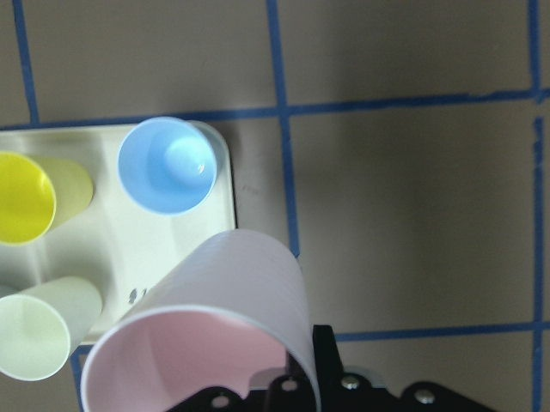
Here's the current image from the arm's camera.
What's the z-distance of the spot at x=313, y=161 from the camera in centimetres? Return JSON.
Answer:
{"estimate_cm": 35.5}
Please report the distance between the lens and the spot at x=498, y=223. In centimetres, please. Return JSON.
Answer:
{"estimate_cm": 36.4}
For this image, determine the depth of the spot at x=258, y=22. In centimetres, please. Return JSON.
Answer:
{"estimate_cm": 33.2}
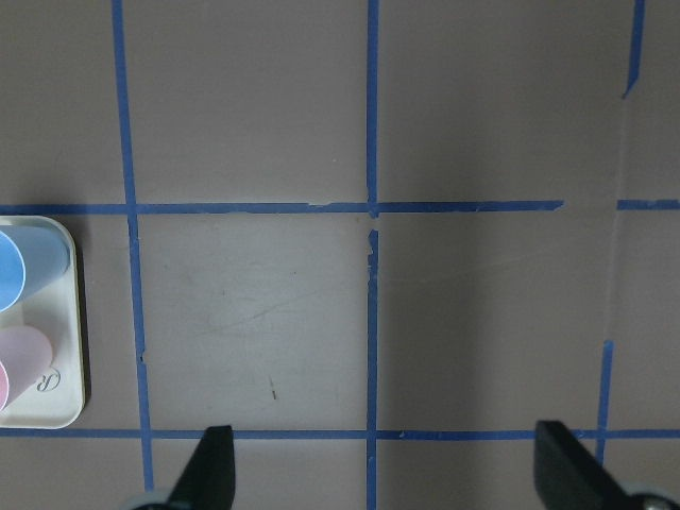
What's the z-distance of the spot at x=37, y=375 from the camera in centimetres? Return JSON.
Answer:
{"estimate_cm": 48.9}
Please report the distance between the lens and the spot at x=579, y=290. In centimetres, please. Return JSON.
Answer:
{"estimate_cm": 49.4}
For this image, determine the depth of the spot at x=79, y=355. In centimetres, please. Return JSON.
Answer:
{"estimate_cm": 51.0}
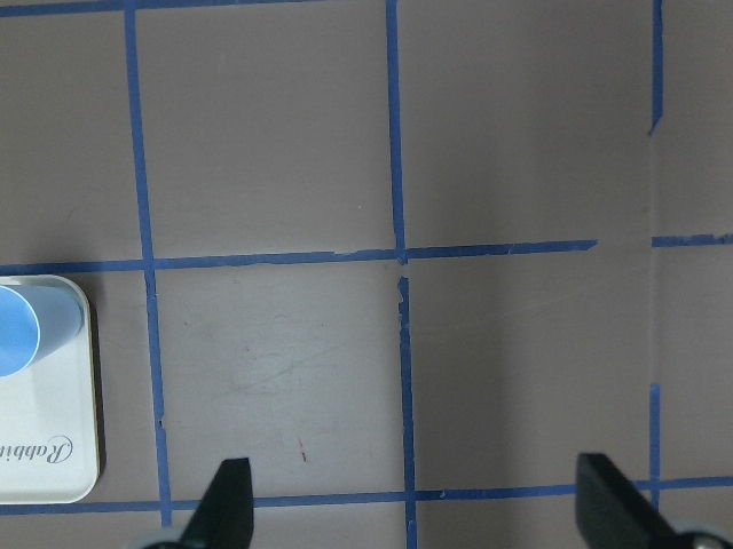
What's the z-distance of the spot at x=284, y=313 from the camera in centimetres? Return JSON.
Answer:
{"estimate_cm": 50.8}
Please report the distance between the lens and the spot at x=209, y=340. In centimetres, please. Return JSON.
Answer:
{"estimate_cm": 51.1}
For this image, determine the depth of the spot at x=148, y=343. In centimetres, please. Return JSON.
Answer:
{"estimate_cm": 51.1}
